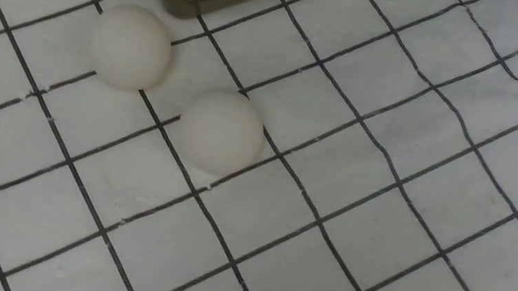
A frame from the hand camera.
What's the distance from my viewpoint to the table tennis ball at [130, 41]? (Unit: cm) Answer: The table tennis ball at [130, 41] sits about 29.5 cm away.
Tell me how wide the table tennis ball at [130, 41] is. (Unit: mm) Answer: 38 mm wide.
